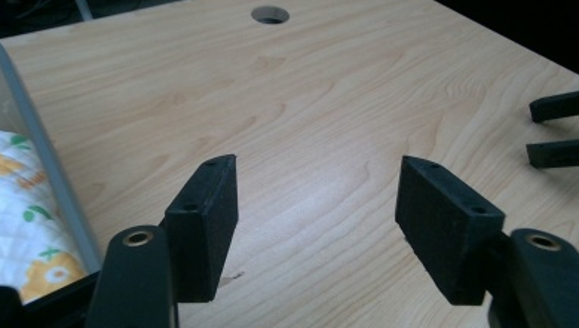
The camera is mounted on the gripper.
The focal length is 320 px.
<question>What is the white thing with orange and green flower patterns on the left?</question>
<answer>A floral-patterned cloth</answer>
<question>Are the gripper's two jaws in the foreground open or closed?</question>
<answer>Open</answer>
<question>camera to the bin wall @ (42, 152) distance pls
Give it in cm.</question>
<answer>13.9 cm</answer>
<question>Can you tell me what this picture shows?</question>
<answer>A robot gripper's open black jaws are over a light wood-grain tabletop with a round hole near the far edge, a floral cloth behind a grey edge on the left, and two dark prongs on the right.</answer>
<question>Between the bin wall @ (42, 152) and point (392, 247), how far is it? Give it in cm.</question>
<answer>20.9 cm</answer>
